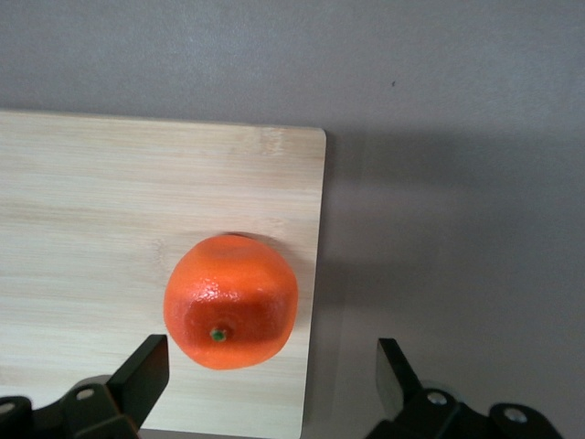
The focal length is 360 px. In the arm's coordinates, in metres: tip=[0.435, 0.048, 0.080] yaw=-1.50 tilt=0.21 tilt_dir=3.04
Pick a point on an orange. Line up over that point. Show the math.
Orange: pixel (230, 299)
Going straight down, the gripper lands at: (277, 325)
Error right in the picture ~ -0.023 m
Error up in the picture ~ 0.018 m
Picture right, in the arm's axes = (cos(yaw), sin(yaw)) = (cos(-1.50), sin(-1.50)) = (0.071, -0.997)
Picture up, in the arm's axes = (-sin(yaw), cos(yaw)) = (0.997, 0.071)
Move = error right * picture right + error up * picture up = -0.023 * (0.071, -0.997) + 0.018 * (0.997, 0.071) = (0.016, 0.024) m
New position = tip + move = (0.435, 0.048) + (0.016, 0.024) = (0.451, 0.072) m
Length of the move = sqrt(0.016**2 + 0.024**2) = 0.029 m
Lined up before the move (within 0.02 m)? 0.029 >= 0.02, so no
